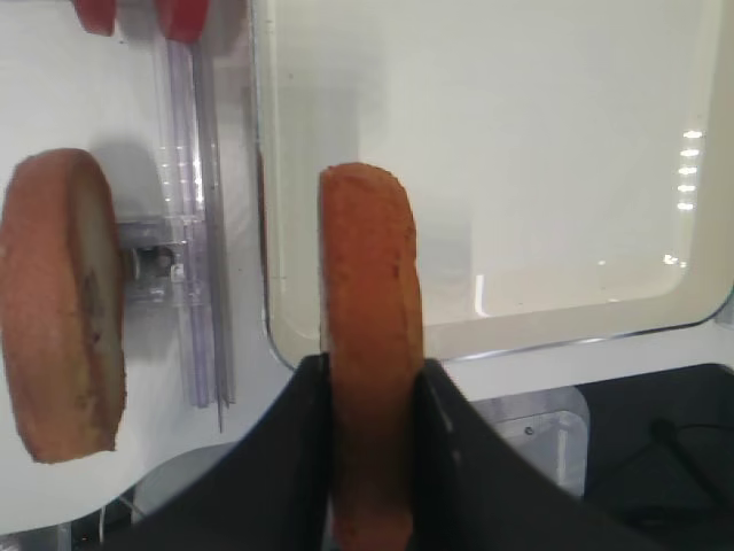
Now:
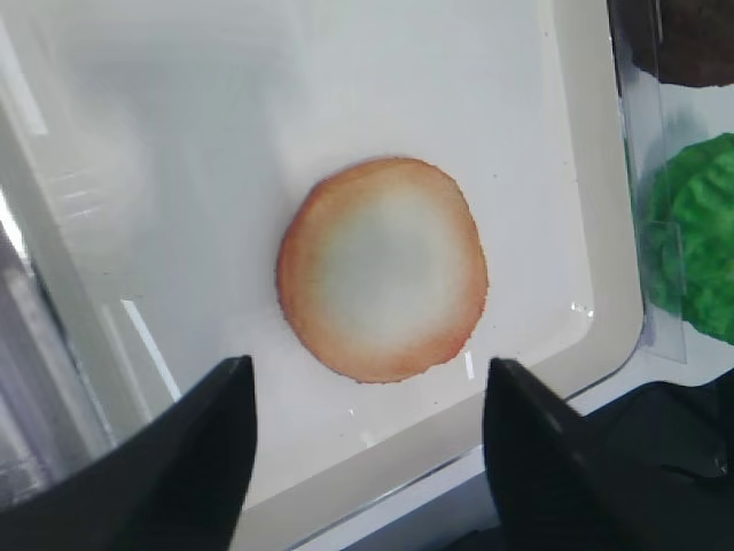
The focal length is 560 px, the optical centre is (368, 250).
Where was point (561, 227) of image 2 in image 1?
[676, 176]
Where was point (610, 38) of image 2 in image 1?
out of view
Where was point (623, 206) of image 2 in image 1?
out of view
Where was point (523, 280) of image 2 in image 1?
[629, 215]
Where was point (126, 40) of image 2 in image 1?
out of view
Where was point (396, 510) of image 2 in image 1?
hidden
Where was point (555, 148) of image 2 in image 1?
[689, 98]
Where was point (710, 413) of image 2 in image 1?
out of view
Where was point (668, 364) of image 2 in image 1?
out of view
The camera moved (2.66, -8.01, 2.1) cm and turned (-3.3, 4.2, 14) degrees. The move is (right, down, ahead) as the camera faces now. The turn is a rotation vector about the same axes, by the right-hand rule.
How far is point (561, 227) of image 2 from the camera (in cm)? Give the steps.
In image 1: (676, 176)
Lens distortion: small
Corrected for the turn = (676, 176) rotated by (3.3, -4.2, -14) degrees = (599, 80)
Disparity in y = 80 - 227 = -147 px
Pixels from centre = 80 - 250 = -170 px
Depth = (focal length * move down - pixels from centre * move ahead) / disparity = (560 * (-8.01) - (-170) * 2.1) / (-147) = (-4485.6 - (-357)) / (-147) = -4128.6 / (-147) = 28.1 cm
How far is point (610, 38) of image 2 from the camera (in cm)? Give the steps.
In image 1: out of view, so can't triangulate
Depth by eye ~ 24.5 cm
